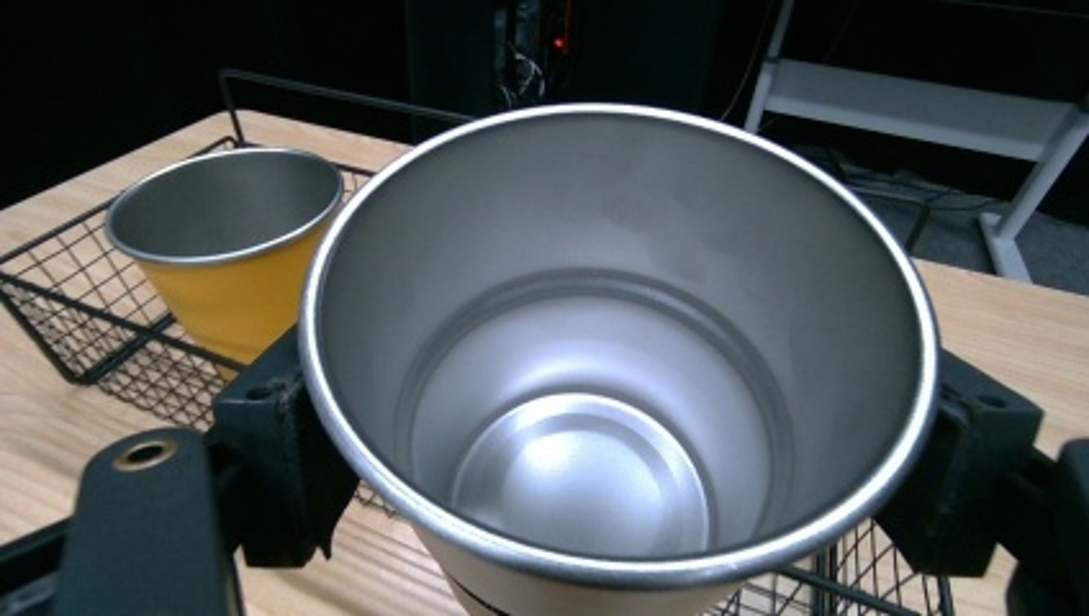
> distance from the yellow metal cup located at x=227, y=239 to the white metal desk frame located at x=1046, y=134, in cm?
184.5
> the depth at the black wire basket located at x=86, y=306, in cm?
21.5
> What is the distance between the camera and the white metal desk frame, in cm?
138.7
